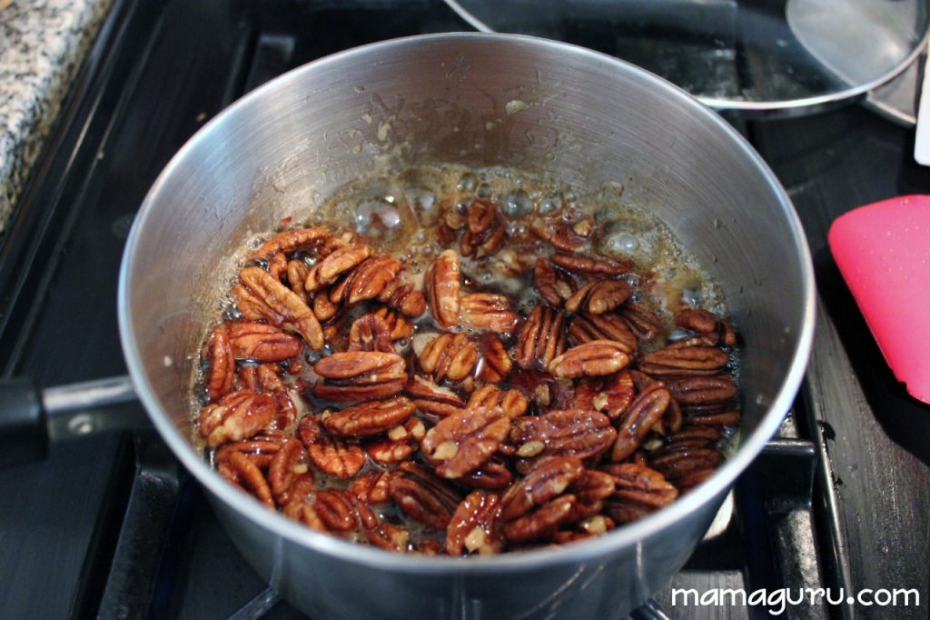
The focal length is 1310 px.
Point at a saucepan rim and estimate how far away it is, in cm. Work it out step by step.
Position in the image: (504, 558)
Edges: (123, 345), (806, 358)
Size in pixels = sqrt((806 - 123)**2 + (358 - 345)**2) = 683 px
Actual size ~ 17.2 cm
Depth = focal length * actual size / size in pixels = 1310 * 17.2 / 683 = 33.0 cm
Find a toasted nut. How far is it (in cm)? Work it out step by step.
Position in the image: (590, 360)
Edges: (549, 366), (627, 354)
Size in pixels = sqrt((627 - 549)**2 + (366 - 354)**2) = 79 px
Actual size ~ 2.5 cm
Depth = focal length * actual size / size in pixels = 1310 * 2.5 / 79 = 41.5 cm
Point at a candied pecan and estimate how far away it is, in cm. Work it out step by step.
Position in the image: (563, 434)
Edges: (509, 436), (616, 432)
Size in pixels = sqrt((616 - 509)**2 + (436 - 432)**2) = 107 px
Actual size ~ 3.2 cm
Depth = focal length * actual size / size in pixels = 1310 * 3.2 / 107 = 39.2 cm
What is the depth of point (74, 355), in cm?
44.6
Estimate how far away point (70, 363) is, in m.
0.444
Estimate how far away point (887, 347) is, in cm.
44.9
